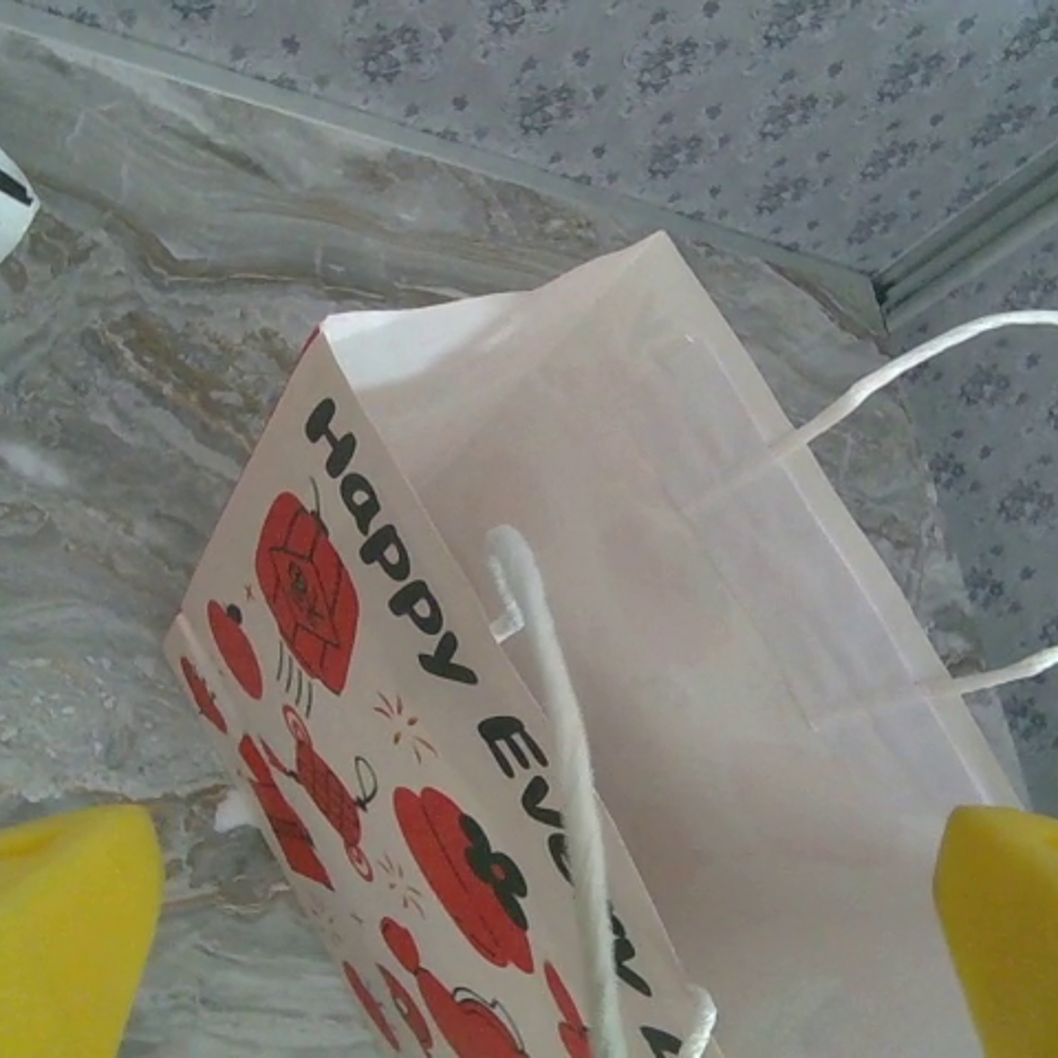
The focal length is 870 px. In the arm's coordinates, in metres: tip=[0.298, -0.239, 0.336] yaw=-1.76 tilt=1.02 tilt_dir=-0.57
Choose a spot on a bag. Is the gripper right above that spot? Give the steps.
Bag: pixel (717, 527)
Spot straight below the gripper: (130, 934)
Offset right in the image ≈ 0.114 m
Offset up in the image ≈ 0.107 m
Image right, in the arm's axes = (cos(yaw), sin(yaw)) = (cos(-1.76), sin(-1.76)) = (-0.188, -0.982)
Image up, in the arm's axes = (-sin(yaw), cos(yaw)) = (0.982, -0.188)
Move = offset right × image right + offset up × image up = 0.114 × (-0.188, -0.982) + 0.107 × (0.982, -0.188) = (0.084, -0.132) m
Target = tip + move = (0.298, -0.239) + (0.084, -0.132) = (0.382, -0.371) m
Distance to move = √(0.084² + (-0.132)²) = 0.156 m
Lined up (within 0.02 m)? 0.156 ≥ 0.02, so no
